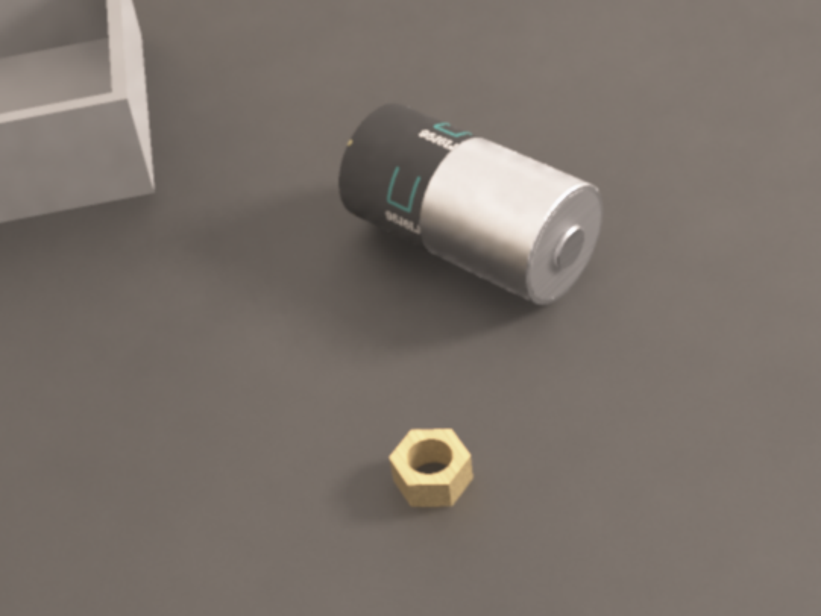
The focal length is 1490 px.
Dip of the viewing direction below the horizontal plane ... 44°
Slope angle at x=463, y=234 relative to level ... 71°
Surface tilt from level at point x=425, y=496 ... 90°
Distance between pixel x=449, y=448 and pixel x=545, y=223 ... 1.9 inches
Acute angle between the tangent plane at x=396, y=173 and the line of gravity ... 44°
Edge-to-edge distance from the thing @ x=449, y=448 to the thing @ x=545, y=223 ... 1.4 inches
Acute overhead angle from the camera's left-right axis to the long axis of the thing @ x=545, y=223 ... 40°
